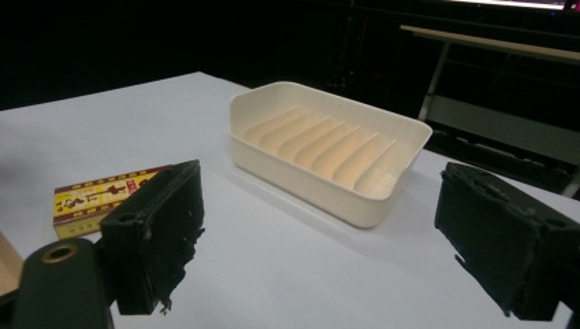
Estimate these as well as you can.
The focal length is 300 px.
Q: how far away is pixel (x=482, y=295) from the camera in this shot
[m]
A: 0.272m
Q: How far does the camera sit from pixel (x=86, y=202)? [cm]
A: 29.4cm
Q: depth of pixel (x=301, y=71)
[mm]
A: 1747mm
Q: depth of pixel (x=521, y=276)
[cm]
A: 6.5cm
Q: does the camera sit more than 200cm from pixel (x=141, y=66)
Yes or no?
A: no
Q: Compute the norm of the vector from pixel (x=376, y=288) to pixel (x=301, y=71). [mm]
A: 1615mm
